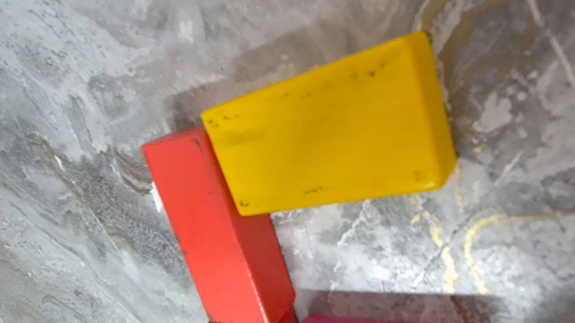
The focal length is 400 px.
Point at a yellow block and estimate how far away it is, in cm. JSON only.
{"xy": [343, 135], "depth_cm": 8.5}
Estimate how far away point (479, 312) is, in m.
0.104
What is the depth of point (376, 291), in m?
0.118
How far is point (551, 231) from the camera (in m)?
0.088
